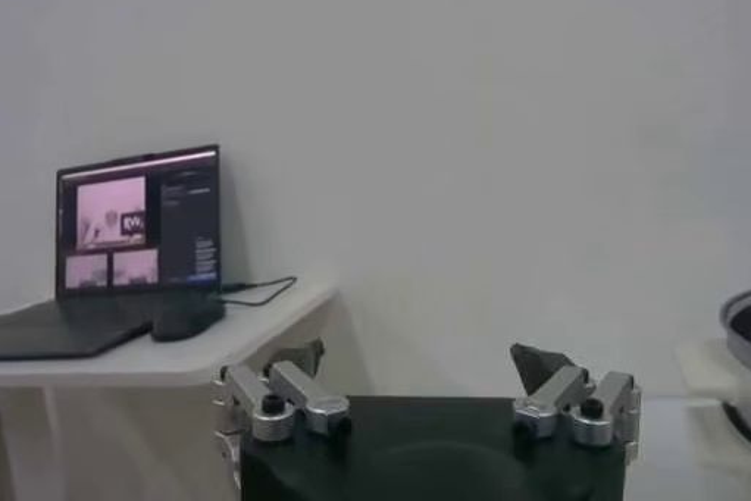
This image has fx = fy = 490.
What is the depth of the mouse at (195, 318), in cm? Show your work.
Physical size ≈ 9.5 cm
Opposite edges: (152, 332), (224, 310)
Size in the image = √((224 − 152)² + (332 − 310)²) = 75 px
Distance = focal length × physical size / size in the image = 490 × 9.5 / 75 = 62.1 cm
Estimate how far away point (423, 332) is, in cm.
78.1
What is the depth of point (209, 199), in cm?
81.9
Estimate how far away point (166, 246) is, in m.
0.830
